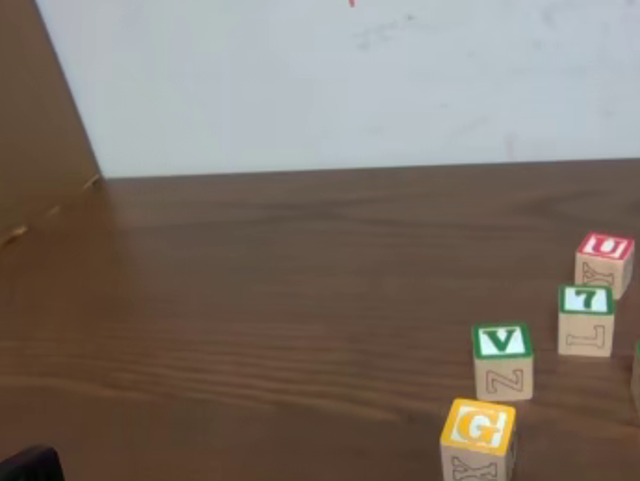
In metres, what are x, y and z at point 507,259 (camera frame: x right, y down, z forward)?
(0.140, 0.014, 0.441)

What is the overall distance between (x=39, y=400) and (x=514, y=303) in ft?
1.037

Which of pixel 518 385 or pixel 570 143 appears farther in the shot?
pixel 570 143

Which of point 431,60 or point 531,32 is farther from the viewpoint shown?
point 431,60

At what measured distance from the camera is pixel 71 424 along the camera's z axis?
368 millimetres

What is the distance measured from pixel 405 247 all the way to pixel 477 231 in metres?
0.061

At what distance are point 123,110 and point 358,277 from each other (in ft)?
1.268

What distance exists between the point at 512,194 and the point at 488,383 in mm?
260

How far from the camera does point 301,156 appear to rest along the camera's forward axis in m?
0.656

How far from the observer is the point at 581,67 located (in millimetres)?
531

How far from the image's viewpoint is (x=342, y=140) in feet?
2.074

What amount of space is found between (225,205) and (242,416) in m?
0.312

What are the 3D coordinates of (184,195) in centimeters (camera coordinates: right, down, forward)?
(-14.4, -4.7, 66.0)

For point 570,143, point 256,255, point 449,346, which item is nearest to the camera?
point 449,346

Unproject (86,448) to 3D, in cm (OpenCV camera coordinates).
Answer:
(-13.3, 11.9, 34.6)

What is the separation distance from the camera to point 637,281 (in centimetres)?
38.8

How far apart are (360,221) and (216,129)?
8.92 inches

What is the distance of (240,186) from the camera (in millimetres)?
654

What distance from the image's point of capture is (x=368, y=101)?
60.4cm

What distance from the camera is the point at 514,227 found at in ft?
1.568

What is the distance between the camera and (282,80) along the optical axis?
62.0cm

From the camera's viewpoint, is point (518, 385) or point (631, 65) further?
point (631, 65)

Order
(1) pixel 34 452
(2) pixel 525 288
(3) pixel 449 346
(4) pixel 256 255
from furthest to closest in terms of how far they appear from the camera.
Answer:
(4) pixel 256 255, (2) pixel 525 288, (3) pixel 449 346, (1) pixel 34 452
